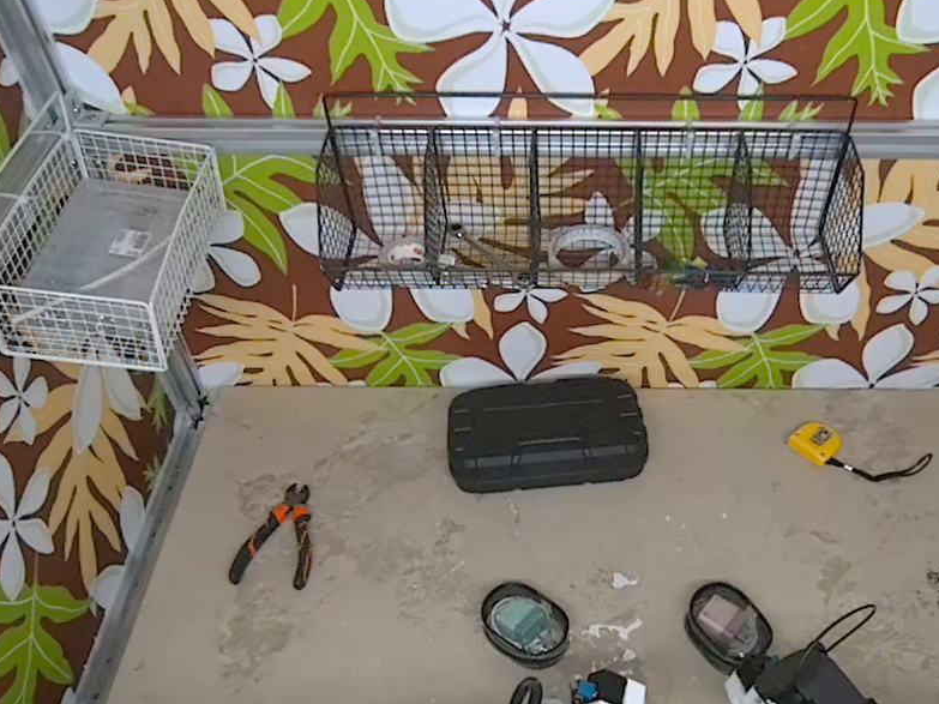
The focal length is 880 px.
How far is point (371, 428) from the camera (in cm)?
120.1
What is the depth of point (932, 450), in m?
1.17
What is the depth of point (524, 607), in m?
0.98
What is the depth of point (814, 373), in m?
1.26
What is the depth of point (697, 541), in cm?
108.2
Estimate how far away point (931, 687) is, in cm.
96.2
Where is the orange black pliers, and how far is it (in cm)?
(296, 507), 109.4 cm
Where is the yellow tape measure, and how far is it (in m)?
(819, 443), 1.159 m
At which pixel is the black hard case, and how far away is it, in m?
(552, 431), 1.120 m
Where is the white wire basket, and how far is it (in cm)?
(94, 245), 87.3 cm
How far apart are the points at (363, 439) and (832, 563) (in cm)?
63.0
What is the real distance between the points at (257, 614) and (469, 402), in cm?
37.3
